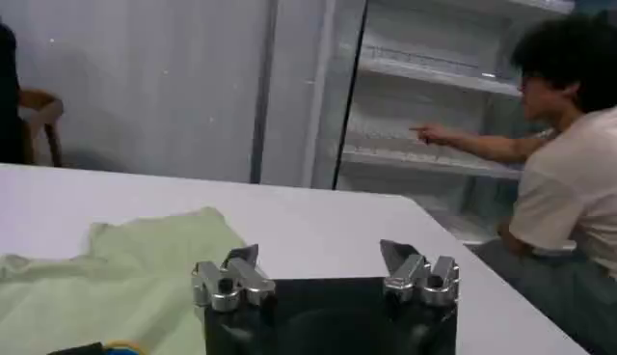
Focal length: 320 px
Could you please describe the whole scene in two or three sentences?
A light green piece of fabric lies on the left side of a white table, with a dark gripper with two metallic jaws in the foreground. On the right, a person with dark hair and a pale top is seated with an arm stretched out. Behind the table are a plain grey wall and a unit of white shelves.

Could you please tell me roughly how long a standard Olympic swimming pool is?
About 50 metres

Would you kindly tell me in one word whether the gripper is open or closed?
Open

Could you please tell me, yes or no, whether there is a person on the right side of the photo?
Yes, there is.

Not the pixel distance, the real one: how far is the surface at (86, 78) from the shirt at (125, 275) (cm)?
about 174.8 centimetres

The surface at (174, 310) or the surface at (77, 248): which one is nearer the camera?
the surface at (174, 310)

